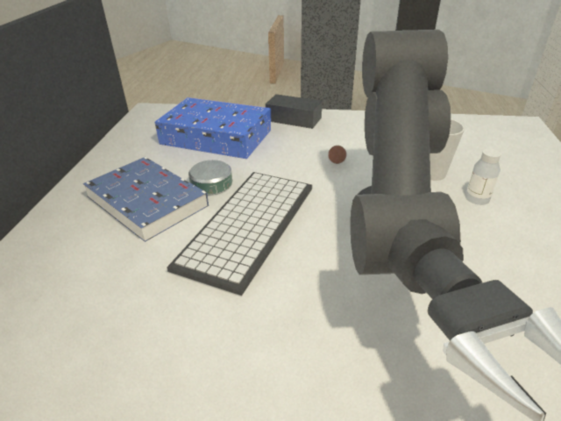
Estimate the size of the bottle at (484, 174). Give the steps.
Physical span: about 10.4 cm
Edge pixels: (475, 204), (493, 149)
Span in the image = sqrt((493 - 475)^2 + (204 - 149)^2) = 58 px
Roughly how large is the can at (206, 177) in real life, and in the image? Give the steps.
Physical span: about 8.2 cm
Edge pixels: (189, 180), (231, 173)
Span in the image = sqrt((231 - 189)^2 + (180 - 173)^2) = 43 px
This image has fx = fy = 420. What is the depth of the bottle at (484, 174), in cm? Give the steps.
Distance from the camera = focal length * physical span / span in the image = 420 * 10.4 / 58 = 75.3 cm
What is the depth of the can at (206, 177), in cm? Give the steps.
Distance from the camera = focal length * physical span / span in the image = 420 * 8.2 / 43 = 80.1 cm
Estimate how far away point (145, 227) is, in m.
0.712
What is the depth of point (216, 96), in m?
3.270
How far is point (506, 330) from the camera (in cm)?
36.3
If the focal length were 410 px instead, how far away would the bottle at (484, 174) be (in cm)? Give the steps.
Distance from the camera = focal length * physical span / span in the image = 410 * 10.4 / 58 = 73.5 cm
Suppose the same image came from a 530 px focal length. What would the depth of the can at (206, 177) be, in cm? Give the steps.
Distance from the camera = focal length * physical span / span in the image = 530 * 8.2 / 43 = 101.1 cm
